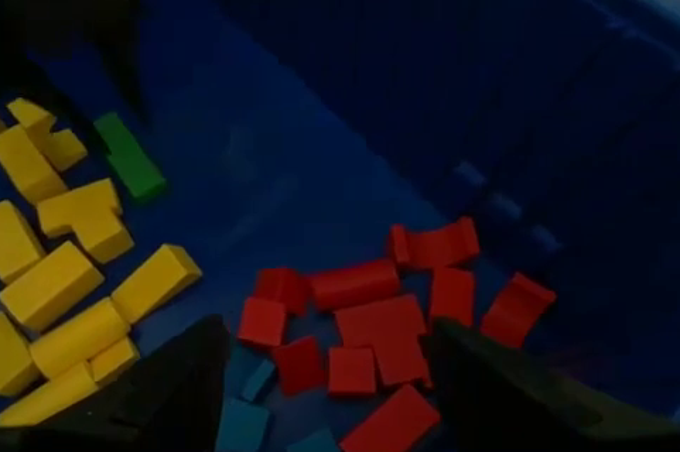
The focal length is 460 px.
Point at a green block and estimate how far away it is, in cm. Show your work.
Location: (129, 154)
Edge pixels: (112, 166), (140, 147)
Size in pixels = √((140 - 112)² + (166 - 147)²) = 34 px
Physical size ≈ 2.8 cm
Depth = focal length · physical size / size in pixels = 460 · 2.8 / 34 = 37.9 cm
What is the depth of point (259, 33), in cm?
43.1
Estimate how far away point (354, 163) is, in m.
0.391
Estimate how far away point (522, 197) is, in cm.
29.4
